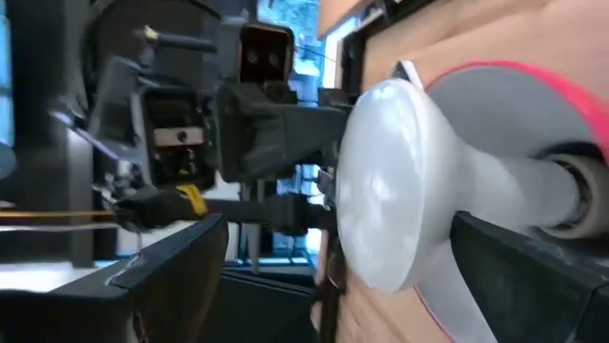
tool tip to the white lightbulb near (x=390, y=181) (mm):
23
